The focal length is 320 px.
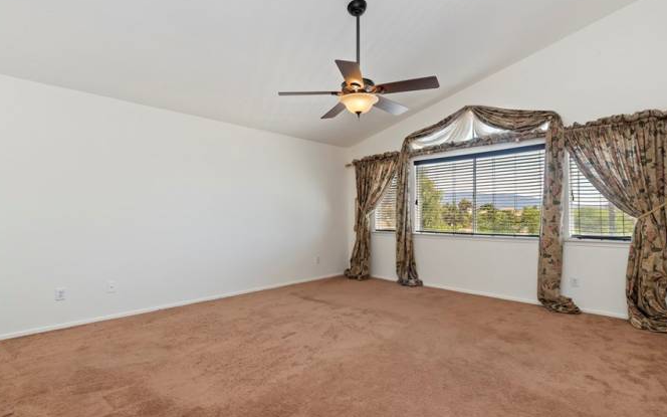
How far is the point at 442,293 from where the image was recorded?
14.8 feet

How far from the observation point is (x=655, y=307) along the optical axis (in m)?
2.97

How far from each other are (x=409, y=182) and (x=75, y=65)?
4.32 metres

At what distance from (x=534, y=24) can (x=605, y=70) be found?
3.13 ft

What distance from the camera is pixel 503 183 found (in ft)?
14.2

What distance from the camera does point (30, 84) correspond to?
3.31m

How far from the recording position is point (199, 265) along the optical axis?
4340mm

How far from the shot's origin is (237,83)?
12.0 ft

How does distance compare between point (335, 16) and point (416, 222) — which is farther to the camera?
point (416, 222)

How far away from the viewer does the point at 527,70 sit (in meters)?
4.02

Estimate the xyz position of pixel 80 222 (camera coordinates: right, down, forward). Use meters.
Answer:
(-2.69, 0.16, 3.51)

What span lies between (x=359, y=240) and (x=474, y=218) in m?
2.07

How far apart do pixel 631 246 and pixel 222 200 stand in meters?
4.88

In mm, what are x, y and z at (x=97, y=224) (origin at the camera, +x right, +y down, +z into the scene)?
(-2585, 187, 3613)

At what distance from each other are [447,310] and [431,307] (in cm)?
20

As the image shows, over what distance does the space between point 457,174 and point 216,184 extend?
3529 mm

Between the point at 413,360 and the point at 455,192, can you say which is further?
the point at 455,192

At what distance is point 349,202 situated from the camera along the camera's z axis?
249 inches

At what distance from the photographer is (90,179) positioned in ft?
11.8

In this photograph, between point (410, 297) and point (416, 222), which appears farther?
point (416, 222)

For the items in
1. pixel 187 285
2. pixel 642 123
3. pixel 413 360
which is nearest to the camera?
pixel 413 360

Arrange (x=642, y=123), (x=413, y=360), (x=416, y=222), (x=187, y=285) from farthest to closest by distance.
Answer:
(x=416, y=222)
(x=187, y=285)
(x=642, y=123)
(x=413, y=360)

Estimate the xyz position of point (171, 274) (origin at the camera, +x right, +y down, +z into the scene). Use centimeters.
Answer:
(-205, 85, 410)
